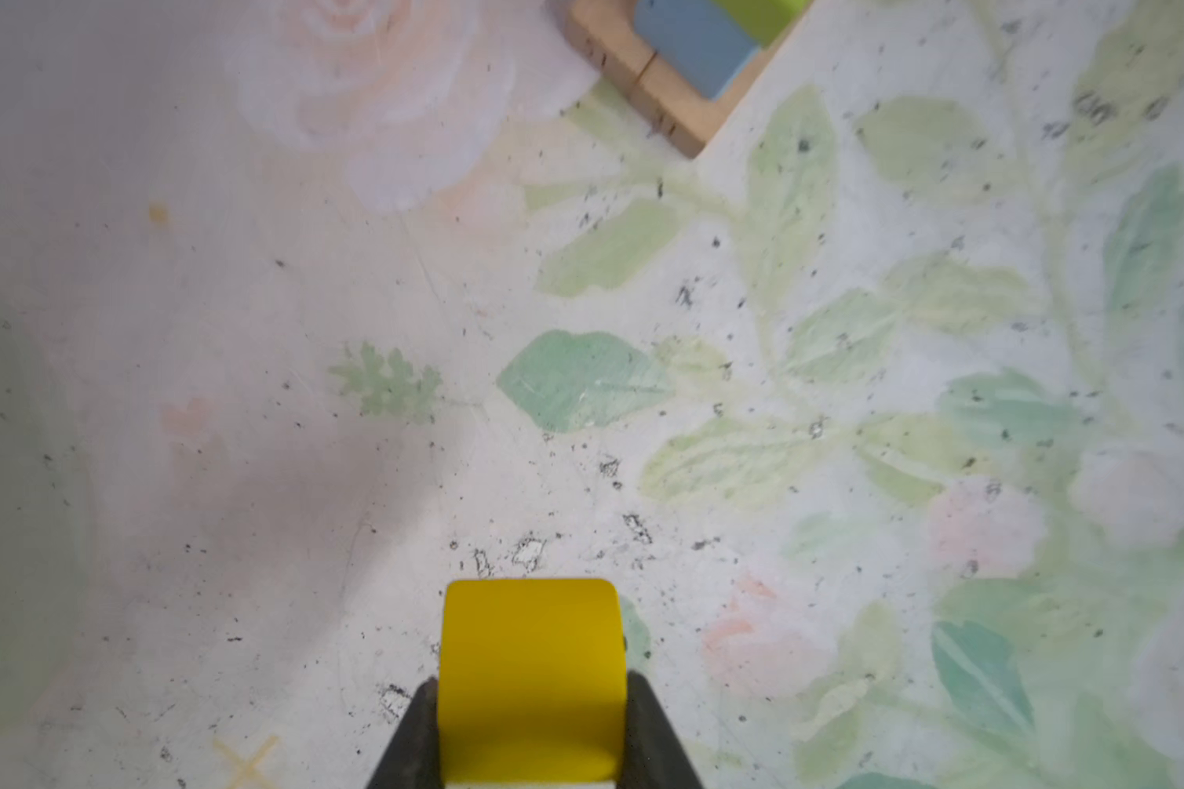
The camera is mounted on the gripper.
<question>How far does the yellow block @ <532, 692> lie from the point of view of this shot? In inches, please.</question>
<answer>3.3 inches</answer>
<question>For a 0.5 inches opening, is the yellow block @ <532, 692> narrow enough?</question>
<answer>No</answer>
